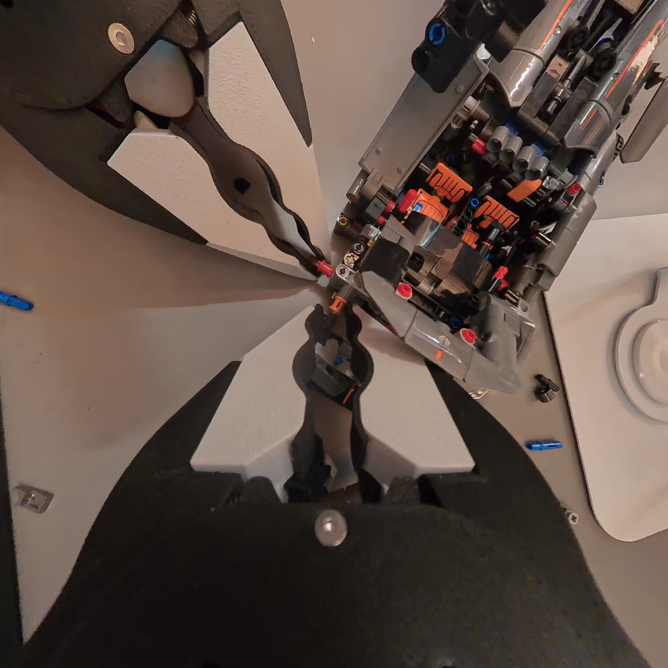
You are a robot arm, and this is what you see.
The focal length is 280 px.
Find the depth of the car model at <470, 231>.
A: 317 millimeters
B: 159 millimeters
B
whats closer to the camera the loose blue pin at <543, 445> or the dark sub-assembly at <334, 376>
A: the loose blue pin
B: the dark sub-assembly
B
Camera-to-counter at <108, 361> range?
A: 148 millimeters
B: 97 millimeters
A
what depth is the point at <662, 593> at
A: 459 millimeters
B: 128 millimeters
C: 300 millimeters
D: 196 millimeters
D
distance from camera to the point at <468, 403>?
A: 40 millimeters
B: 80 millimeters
B
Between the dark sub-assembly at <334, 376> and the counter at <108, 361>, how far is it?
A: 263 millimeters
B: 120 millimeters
B
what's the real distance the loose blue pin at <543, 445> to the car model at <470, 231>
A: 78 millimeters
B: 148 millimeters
B
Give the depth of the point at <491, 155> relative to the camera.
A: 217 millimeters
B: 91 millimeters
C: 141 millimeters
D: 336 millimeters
C
